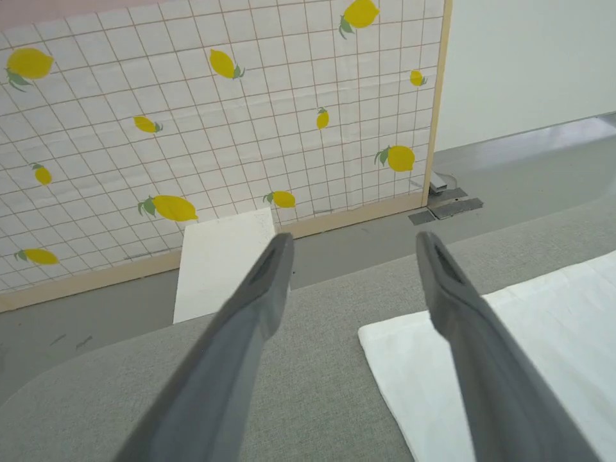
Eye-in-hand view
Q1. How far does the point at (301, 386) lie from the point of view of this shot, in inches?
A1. 11 in

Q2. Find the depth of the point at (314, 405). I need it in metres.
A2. 0.28 m

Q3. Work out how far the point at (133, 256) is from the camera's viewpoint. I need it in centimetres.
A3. 88 cm

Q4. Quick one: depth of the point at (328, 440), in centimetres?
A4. 25 cm

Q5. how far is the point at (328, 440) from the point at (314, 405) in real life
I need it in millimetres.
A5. 31 mm

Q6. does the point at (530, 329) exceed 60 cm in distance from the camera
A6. no

